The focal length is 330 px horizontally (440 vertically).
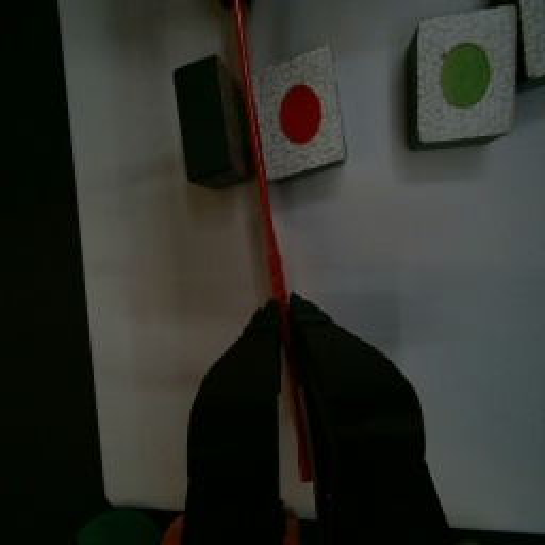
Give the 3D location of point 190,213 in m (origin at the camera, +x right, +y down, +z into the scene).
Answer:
(-0.045, -0.024, 0.180)

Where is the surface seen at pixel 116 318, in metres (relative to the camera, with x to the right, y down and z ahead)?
(-0.090, 0.019, 0.188)

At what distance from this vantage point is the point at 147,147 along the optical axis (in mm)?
180

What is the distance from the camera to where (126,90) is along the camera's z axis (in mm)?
179

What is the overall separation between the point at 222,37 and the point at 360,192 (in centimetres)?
9.3

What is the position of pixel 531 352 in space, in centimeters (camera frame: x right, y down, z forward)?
(12.5, 2.9, 16.1)

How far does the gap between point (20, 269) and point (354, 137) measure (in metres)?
0.199

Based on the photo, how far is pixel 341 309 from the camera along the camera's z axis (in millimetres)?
172

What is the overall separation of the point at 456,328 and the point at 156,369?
0.528 feet

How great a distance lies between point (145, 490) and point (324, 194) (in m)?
0.165

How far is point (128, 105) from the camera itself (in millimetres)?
180

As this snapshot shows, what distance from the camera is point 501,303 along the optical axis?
6.34 inches

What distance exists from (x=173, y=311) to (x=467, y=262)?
154 millimetres

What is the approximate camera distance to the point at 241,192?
17.5 centimetres

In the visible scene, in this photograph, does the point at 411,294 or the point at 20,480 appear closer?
the point at 411,294

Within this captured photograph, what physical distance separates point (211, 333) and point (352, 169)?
0.324 feet

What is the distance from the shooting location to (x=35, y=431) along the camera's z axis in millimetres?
204

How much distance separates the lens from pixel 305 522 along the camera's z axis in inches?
7.07

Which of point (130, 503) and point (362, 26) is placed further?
point (130, 503)

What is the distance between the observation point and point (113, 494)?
20.0cm
